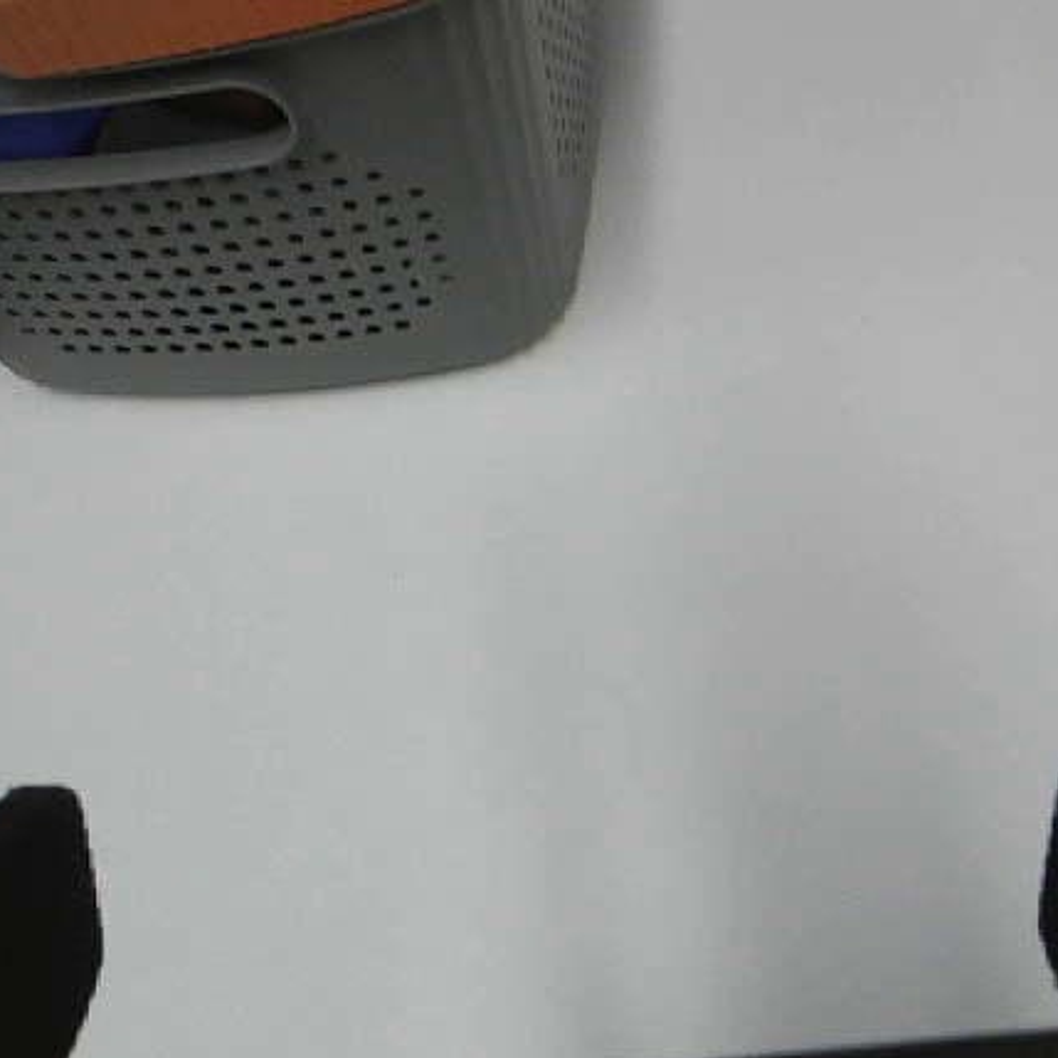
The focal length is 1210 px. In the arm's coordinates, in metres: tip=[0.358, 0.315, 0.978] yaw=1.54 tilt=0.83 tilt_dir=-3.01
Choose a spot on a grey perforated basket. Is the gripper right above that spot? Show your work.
Grey perforated basket: pixel (385, 235)
Where the gripper would land: (693, 1035)
Error right in the picture ≈ -0.083 m
Error up in the picture ≈ 0.232 m
Picture right, in the arm's axes = (cos(yaw), sin(yaw)) = (cos(1.54), sin(1.54)) = (0.031, 1.000)
Picture up, in the arm's axes = (-sin(yaw), cos(yaw)) = (-1.000, 0.031)
Move = error right × picture right + error up × picture up = -0.083 × (0.031, 1.000) + 0.232 × (-1.000, 0.031) = (-0.235, -0.076) m
New position = tip + move = (0.358, 0.315) + (-0.235, -0.076) = (0.123, 0.239) m
Distance to move = √((-0.235)² + (-0.076)²) = 0.247 m
Lined up (within 0.02 m)? 0.247 ≥ 0.02, so no
